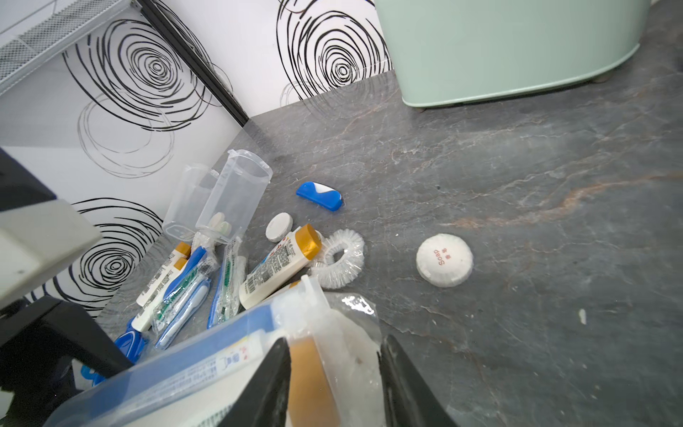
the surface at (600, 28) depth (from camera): 19.8cm
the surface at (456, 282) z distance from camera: 19.7cm
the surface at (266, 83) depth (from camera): 69.8cm
